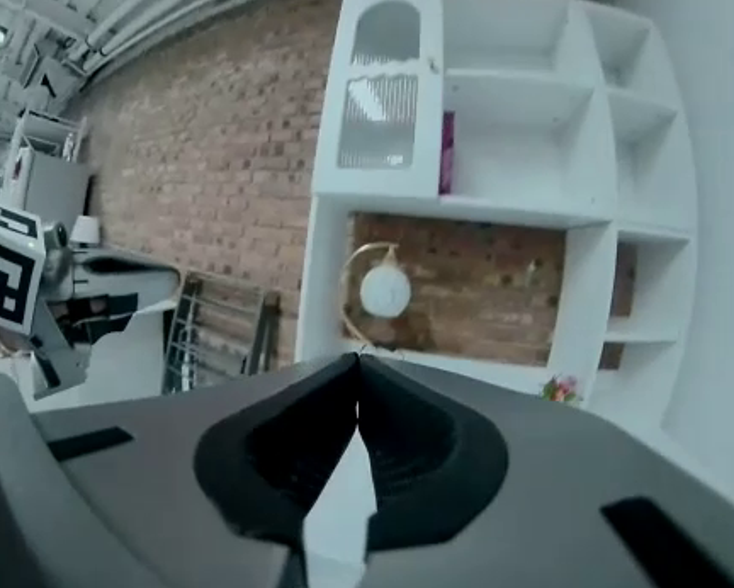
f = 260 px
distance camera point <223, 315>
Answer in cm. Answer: Maybe 106.1 cm.
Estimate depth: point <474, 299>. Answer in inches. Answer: Somewhere near 31.7 in.
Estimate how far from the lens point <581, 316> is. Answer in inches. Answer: 21.1 in from the camera.
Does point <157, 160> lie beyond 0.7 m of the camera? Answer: yes
